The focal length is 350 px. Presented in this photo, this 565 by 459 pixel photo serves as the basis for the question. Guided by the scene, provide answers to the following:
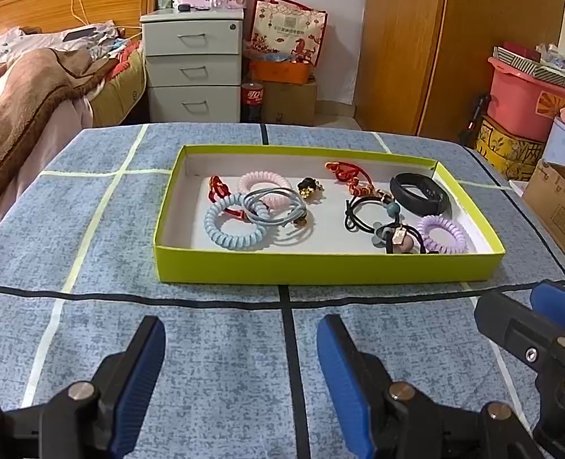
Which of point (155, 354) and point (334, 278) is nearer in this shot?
point (155, 354)

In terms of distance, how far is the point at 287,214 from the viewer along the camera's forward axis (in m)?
0.305

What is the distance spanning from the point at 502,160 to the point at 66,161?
118.4cm

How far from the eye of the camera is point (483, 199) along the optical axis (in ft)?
1.227

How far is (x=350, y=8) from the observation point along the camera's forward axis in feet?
5.020

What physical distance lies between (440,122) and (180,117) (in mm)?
1035

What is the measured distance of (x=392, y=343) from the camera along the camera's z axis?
216 mm

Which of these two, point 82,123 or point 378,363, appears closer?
point 378,363

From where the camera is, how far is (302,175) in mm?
359

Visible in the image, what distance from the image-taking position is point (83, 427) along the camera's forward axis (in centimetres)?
6.0

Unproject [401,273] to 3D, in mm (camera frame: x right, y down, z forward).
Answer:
(89, 32, 248)

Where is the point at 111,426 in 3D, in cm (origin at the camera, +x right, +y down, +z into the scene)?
(-3.7, 4.5, 6.2)

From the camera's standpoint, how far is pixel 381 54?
1370mm

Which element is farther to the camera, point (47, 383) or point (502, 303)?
point (47, 383)

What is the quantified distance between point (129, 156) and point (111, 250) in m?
0.160

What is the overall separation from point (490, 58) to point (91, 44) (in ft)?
5.081

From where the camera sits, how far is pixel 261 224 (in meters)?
0.270

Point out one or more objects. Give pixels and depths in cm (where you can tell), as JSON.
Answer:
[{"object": "pink coil tie", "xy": [264, 177]}, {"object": "black band", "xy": [421, 193]}, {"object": "lime-green tray", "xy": [324, 266], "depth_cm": 23.3}, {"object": "light blue coil tie", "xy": [234, 230]}, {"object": "purple coil tie", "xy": [444, 235]}]
